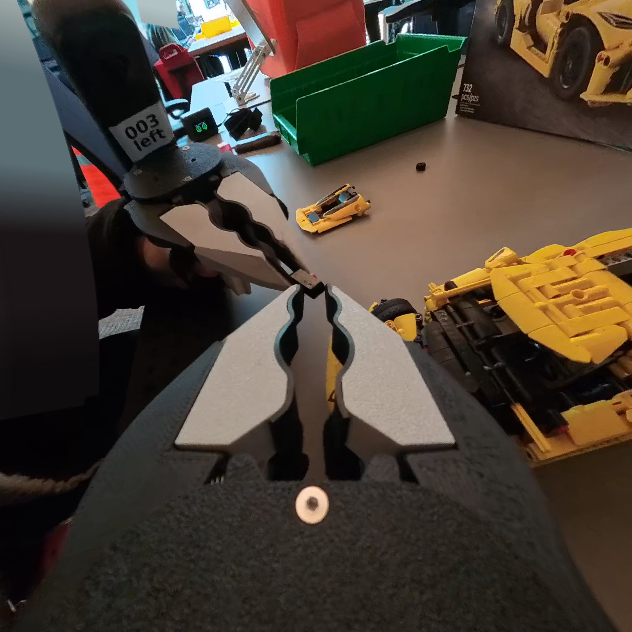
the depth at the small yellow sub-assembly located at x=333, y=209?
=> ~358 millimeters.
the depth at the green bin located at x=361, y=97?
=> ~426 millimeters.
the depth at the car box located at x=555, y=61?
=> ~344 millimeters.
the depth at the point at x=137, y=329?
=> ~331 millimeters.
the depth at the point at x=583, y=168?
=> ~323 millimeters.
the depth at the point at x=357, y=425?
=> ~68 millimeters.
